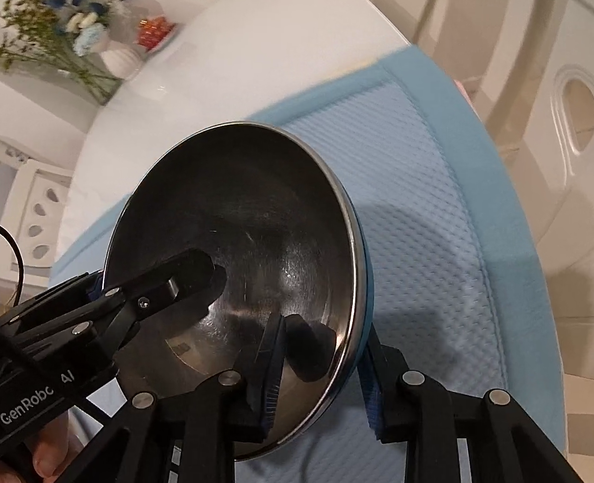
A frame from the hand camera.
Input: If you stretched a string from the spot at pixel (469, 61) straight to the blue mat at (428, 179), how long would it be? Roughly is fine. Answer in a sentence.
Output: Between the spot at pixel (469, 61) and the blue mat at (428, 179), the distance is 21 cm.
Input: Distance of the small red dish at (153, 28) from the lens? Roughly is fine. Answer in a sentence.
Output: Relative to the camera, the small red dish at (153, 28) sits at a depth of 51 cm.
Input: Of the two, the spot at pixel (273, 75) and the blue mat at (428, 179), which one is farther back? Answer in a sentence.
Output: Between the spot at pixel (273, 75) and the blue mat at (428, 179), the more distant from the lens is the spot at pixel (273, 75).
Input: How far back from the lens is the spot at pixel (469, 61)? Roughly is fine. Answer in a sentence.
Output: The estimated depth of the spot at pixel (469, 61) from the camera is 24 cm.
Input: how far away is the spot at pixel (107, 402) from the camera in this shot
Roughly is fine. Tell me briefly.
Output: The spot at pixel (107, 402) sits 26 cm from the camera.
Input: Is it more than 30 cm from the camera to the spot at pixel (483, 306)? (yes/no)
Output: No
